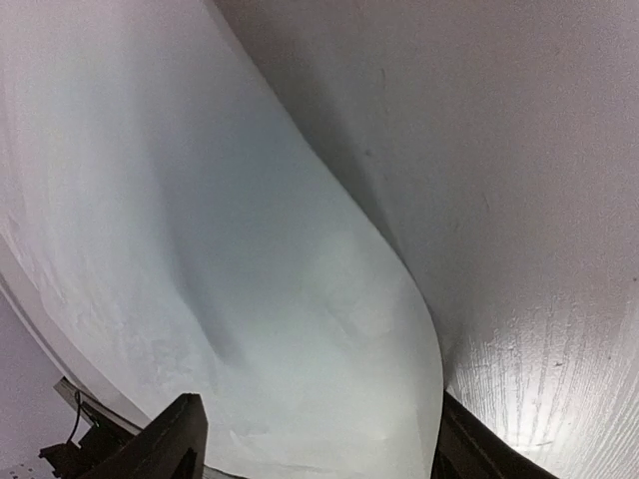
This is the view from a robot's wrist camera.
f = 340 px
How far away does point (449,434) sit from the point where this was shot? Approx. 77 millimeters
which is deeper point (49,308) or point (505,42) Point (49,308)
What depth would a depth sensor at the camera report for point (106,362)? Approx. 241 millimeters
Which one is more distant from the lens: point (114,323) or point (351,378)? Point (114,323)
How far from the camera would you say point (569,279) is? Approx. 56 millimeters
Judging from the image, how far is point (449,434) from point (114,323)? Approx. 177 millimeters
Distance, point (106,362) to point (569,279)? Approx. 306 millimeters
